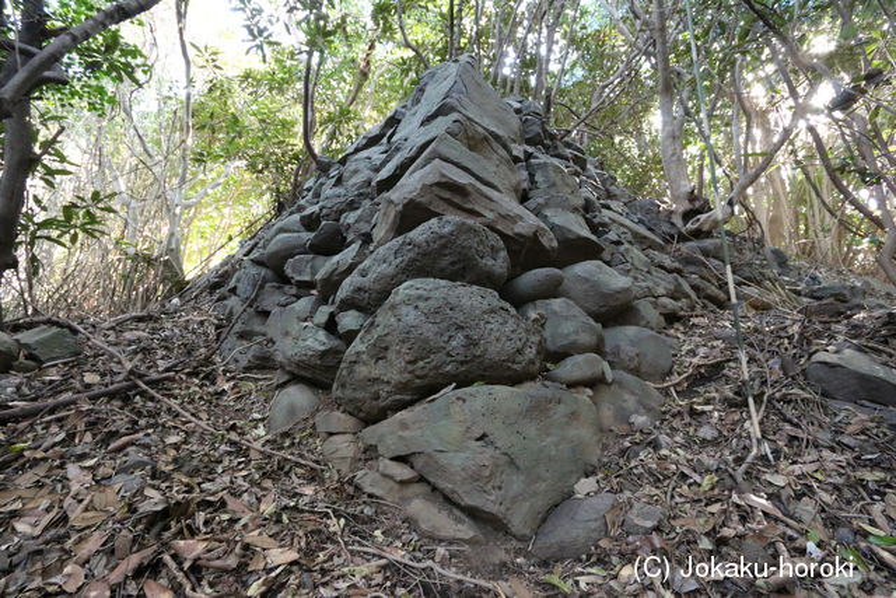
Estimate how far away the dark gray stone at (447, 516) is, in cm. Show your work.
Edge pixels: (409, 501), (476, 539)
Actual span ≈ 31.1 cm
Apparent span = sqrt((476 - 409)^2 + (539 - 501)^2) = 77 px
Focal length ≈ 440 px
Distance from the camera = focal length * actual span / apparent span = 440 * 31.1 / 77 = 177.7 cm
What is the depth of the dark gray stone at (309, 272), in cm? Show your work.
Edge pixels: (284, 265), (324, 265)
Actual span ≈ 29.4 cm
Apparent span = 324 - 284 = 40 px
Distance from the camera = focal length * actual span / apparent span = 440 * 29.4 / 40 = 323.4 cm
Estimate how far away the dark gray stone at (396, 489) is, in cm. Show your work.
Edge pixels: (356, 476), (432, 494)
Actual span ≈ 33.8 cm
Apparent span = sqrt((432 - 356)^2 + (494 - 476)^2) = 78 px
Distance from the camera = focal length * actual span / apparent span = 440 * 33.8 / 78 = 190.7 cm
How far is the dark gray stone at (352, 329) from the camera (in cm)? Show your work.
Edge pixels: (363, 313), (341, 339)
Actual span ≈ 19.5 cm
Apparent span = sqrt((363 - 341)^2 + (339 - 313)^2) = 34 px
Distance from the camera = focal length * actual span / apparent span = 440 * 19.5 / 34 = 252.4 cm
